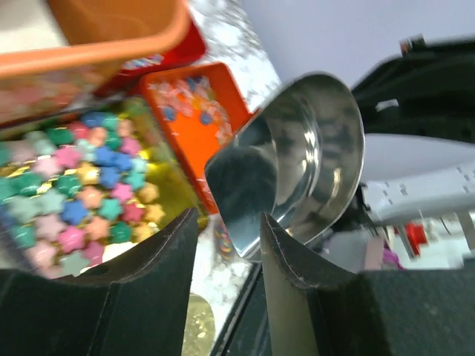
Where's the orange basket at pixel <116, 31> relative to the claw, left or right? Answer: Left
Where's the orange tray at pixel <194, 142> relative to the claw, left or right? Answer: Left
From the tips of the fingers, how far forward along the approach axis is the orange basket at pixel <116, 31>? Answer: Approx. 7.3 in
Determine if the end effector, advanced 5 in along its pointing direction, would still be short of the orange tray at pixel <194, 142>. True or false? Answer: True
